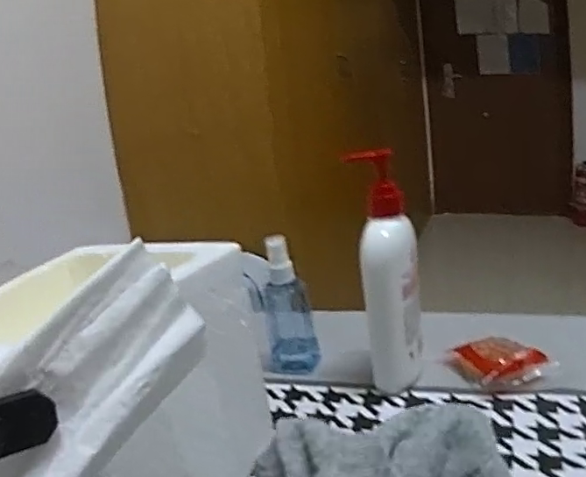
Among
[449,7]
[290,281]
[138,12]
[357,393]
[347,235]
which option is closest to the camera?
[357,393]

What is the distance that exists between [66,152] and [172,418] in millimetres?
1443

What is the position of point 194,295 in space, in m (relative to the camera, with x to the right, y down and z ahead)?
(-0.058, 0.032, 0.312)

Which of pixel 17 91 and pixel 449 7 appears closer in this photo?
pixel 17 91

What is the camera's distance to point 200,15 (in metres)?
1.489

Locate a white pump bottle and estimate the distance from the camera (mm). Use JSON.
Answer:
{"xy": [391, 307], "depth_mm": 412}

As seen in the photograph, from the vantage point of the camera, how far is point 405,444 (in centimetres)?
10.6

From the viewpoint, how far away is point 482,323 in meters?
0.529

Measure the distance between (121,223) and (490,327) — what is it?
1.488 m

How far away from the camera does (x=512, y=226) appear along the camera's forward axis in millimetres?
3473

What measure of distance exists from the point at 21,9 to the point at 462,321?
4.847 ft

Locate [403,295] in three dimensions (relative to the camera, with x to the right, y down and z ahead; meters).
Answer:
(0.087, 0.045, 0.415)

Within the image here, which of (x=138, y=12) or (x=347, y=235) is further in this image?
(x=347, y=235)

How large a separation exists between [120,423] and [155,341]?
0.032 m

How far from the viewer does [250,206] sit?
1.614 metres

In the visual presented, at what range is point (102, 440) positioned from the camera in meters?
0.161

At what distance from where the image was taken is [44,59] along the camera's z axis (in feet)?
4.685

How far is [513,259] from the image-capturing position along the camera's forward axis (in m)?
2.844
